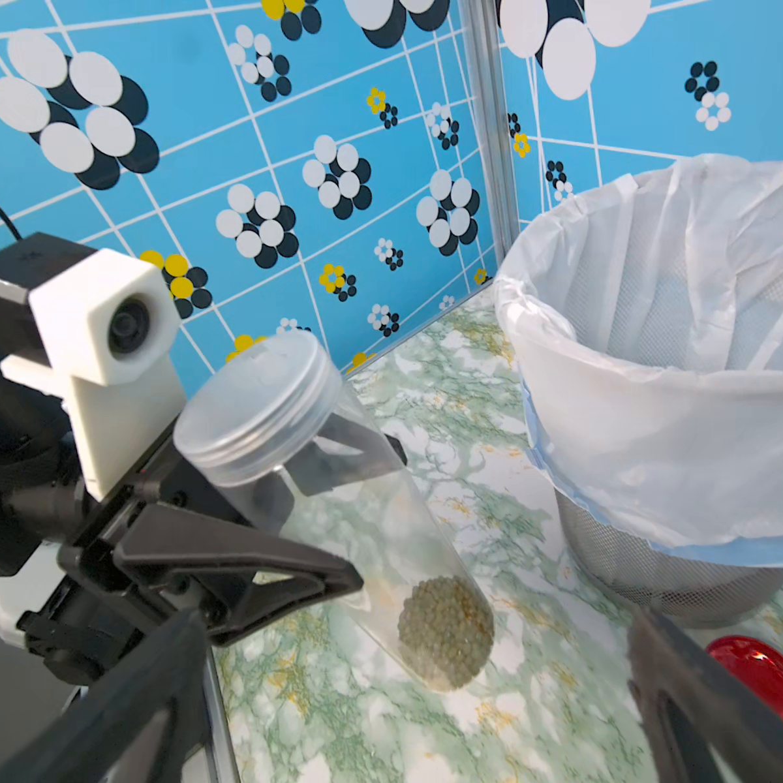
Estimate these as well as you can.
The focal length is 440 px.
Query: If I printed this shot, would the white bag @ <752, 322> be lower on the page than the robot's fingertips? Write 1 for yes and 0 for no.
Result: 0.
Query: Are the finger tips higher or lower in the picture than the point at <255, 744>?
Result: Higher.
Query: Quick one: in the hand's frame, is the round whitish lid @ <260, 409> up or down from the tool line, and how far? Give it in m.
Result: Up: 0.025 m.
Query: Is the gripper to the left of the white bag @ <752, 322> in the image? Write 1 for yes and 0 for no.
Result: 1
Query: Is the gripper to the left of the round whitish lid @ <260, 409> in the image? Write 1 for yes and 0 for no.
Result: 0
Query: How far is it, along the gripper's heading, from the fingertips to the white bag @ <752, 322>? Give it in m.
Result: About 0.275 m.
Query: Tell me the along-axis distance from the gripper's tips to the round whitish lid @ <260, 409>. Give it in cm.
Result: About 4.7 cm.
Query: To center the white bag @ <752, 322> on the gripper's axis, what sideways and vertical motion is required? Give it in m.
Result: Right: 0.276 m, down: 0.028 m.
